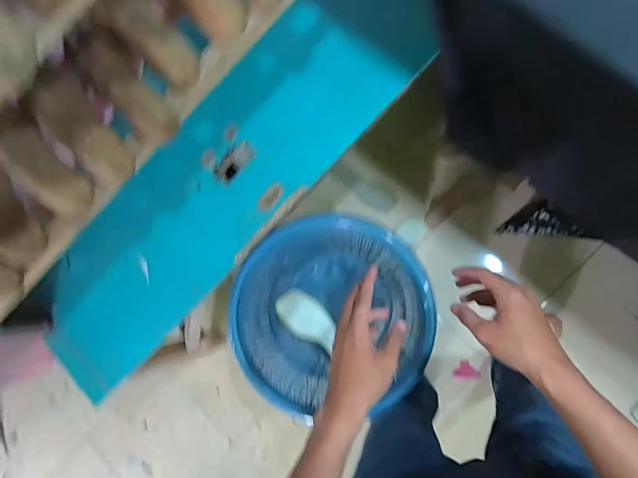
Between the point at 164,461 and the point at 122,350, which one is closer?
the point at 122,350

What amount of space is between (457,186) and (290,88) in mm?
742

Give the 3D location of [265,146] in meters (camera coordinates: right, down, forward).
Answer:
(-0.105, -0.184, 0.808)

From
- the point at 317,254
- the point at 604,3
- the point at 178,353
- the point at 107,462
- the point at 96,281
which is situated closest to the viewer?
the point at 604,3

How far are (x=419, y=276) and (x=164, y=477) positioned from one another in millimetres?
1369

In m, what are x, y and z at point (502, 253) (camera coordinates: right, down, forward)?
(0.602, 0.048, 1.291)

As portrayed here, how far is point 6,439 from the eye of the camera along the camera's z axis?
5.413 feet

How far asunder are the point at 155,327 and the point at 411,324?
54.0cm

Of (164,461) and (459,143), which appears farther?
(164,461)

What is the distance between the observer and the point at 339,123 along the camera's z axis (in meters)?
0.82

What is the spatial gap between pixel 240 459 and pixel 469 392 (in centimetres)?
82.5

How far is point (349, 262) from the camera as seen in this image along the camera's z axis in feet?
3.12

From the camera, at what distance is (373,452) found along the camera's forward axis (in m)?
0.71

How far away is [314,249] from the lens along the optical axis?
931 mm

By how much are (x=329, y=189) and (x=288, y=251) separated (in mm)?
509

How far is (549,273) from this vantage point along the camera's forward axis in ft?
4.10

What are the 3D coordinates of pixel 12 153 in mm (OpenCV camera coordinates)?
(-375, -105, 514)

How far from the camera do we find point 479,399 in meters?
1.24

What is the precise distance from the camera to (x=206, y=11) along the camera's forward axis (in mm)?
505

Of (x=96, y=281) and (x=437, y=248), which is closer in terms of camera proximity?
(x=96, y=281)

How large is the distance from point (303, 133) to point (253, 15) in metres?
0.30

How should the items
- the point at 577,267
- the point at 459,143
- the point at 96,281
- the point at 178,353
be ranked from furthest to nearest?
1. the point at 178,353
2. the point at 577,267
3. the point at 459,143
4. the point at 96,281

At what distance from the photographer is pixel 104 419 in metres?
1.54
